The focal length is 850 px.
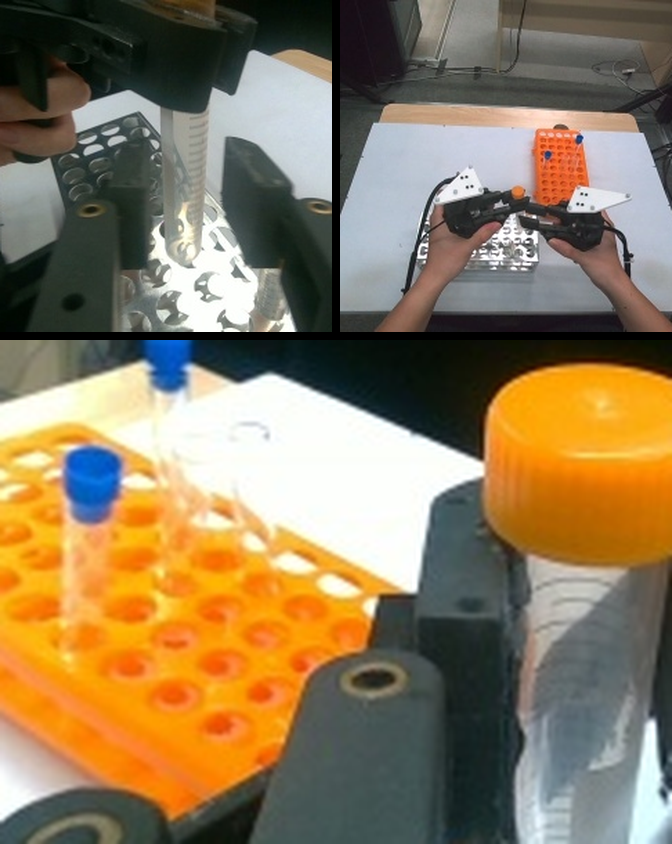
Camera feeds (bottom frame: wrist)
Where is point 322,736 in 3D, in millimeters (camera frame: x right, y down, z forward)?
(-1, 11, 70)

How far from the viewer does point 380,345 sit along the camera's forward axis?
130.9cm

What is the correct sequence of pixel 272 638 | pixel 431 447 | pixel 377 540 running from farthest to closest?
1. pixel 431 447
2. pixel 377 540
3. pixel 272 638

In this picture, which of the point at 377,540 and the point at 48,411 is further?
the point at 48,411

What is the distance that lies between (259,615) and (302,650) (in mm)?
25

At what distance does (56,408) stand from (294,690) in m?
0.37

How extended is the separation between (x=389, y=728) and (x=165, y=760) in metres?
0.22

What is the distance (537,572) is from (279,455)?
46.5 cm

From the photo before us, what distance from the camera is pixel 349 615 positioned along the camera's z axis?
336mm

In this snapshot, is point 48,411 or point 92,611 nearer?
point 92,611

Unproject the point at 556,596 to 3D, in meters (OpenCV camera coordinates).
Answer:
(0.022, 0.000, 0.082)

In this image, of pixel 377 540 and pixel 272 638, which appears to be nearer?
pixel 272 638

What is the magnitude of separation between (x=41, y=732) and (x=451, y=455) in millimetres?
327

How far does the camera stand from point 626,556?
0.08 m

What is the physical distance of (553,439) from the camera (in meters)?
0.08

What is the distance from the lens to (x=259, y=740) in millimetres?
281

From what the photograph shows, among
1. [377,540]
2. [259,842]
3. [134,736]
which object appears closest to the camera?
[259,842]

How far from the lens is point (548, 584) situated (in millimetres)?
82

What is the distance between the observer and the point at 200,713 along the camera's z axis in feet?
0.94

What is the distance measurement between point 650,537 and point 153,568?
0.29 metres

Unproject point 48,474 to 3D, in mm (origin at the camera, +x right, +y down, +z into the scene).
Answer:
(-125, -53, 404)

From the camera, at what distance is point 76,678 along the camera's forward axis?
29.6 cm

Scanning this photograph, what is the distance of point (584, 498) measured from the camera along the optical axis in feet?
0.25
